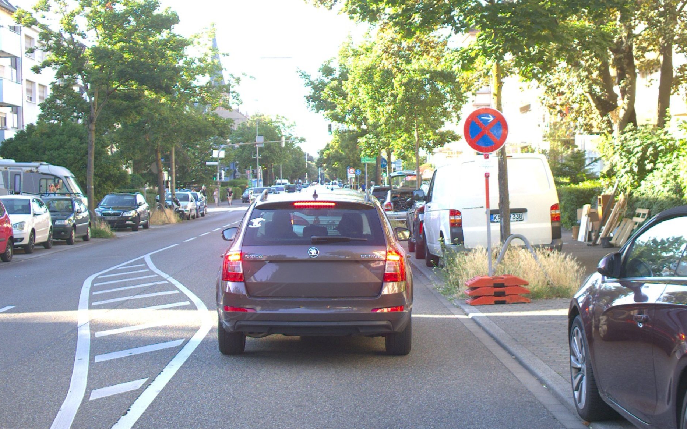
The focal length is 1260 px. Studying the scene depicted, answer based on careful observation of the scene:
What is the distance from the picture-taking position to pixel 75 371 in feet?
34.2

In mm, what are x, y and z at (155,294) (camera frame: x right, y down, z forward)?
(-2644, 1118, 17705)

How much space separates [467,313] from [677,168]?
35.7 ft

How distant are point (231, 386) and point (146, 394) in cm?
76

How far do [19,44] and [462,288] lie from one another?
5583 cm

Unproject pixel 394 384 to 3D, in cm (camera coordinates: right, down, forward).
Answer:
(40, 132, 990)

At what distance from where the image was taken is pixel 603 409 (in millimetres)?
7777

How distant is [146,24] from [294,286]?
33502 millimetres

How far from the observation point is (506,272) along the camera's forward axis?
55.1ft

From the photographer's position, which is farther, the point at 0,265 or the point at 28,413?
the point at 0,265

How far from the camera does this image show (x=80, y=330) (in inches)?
528

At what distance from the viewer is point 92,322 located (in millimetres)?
14298

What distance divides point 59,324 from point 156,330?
1474 mm

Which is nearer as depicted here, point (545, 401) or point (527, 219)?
point (545, 401)

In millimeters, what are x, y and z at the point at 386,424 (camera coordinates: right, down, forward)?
(280, 1345, 8147)

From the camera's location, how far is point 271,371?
1047 cm

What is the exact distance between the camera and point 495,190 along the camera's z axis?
19.9 m

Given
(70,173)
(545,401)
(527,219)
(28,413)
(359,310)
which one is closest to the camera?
(28,413)

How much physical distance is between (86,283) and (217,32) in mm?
40871

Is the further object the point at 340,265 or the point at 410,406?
the point at 340,265

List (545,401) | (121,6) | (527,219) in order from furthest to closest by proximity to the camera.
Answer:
(121,6) → (527,219) → (545,401)

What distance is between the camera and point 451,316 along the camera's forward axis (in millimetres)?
15104

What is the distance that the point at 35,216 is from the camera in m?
32.3
